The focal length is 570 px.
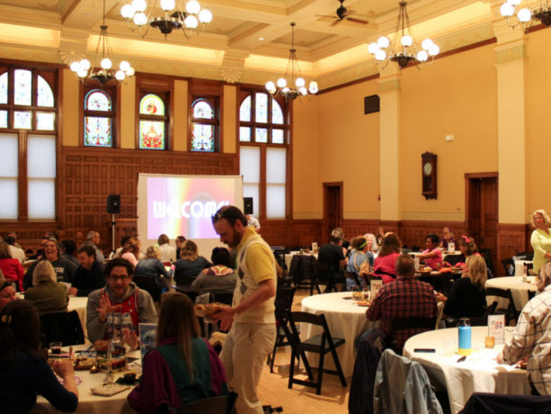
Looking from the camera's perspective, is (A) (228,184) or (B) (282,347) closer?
(B) (282,347)

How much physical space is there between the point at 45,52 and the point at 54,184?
3.26m

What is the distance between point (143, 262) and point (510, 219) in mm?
7389

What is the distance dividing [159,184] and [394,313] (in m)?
10.5

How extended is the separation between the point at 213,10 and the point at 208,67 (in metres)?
3.89

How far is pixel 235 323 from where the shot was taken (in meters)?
3.61

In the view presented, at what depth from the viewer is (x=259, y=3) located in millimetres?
12294

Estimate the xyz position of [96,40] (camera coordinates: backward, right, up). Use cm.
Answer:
(-1471, -454, 422)

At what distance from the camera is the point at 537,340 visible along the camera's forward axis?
3.20 metres

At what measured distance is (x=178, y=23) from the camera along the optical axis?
25.5 ft

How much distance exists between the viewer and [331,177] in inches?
672

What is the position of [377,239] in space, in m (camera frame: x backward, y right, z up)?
(-12.96, 2.36, -0.75)

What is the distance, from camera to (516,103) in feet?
36.0

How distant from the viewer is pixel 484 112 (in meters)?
11.9

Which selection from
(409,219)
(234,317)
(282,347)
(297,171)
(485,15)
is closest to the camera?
(234,317)

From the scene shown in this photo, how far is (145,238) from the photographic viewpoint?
13.9 metres

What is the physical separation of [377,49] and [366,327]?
561 centimetres

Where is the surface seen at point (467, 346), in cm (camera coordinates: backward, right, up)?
(-370, 128, -92)

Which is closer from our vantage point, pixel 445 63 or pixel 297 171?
pixel 445 63

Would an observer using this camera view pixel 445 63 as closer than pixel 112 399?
No

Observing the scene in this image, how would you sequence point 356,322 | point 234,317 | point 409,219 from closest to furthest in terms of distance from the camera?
point 234,317
point 356,322
point 409,219

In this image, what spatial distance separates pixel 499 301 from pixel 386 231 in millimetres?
7230
